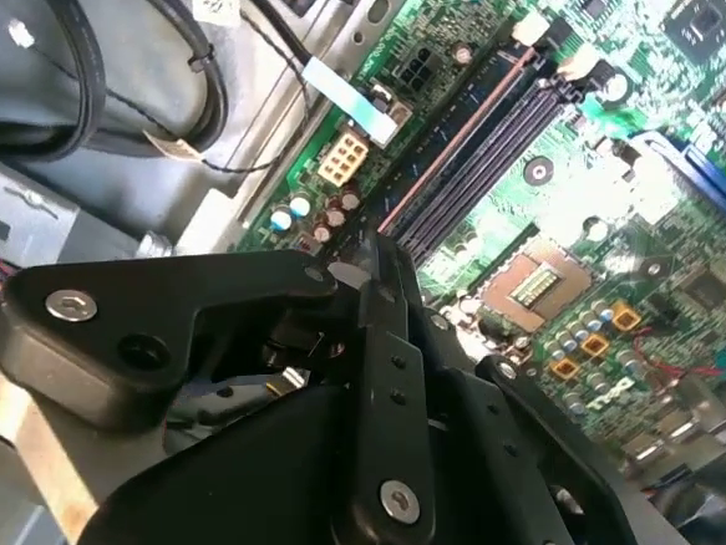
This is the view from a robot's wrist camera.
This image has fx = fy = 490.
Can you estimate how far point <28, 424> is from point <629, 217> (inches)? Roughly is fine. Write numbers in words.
Eight inches.
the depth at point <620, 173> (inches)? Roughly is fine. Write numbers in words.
Eight inches.
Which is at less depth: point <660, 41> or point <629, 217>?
Point <660, 41>.
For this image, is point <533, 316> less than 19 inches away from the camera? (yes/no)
Yes.
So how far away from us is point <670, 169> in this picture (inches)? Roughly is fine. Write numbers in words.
Eight inches.
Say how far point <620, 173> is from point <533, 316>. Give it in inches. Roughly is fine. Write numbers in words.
Three inches.
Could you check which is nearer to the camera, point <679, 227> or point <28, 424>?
Point <28, 424>.
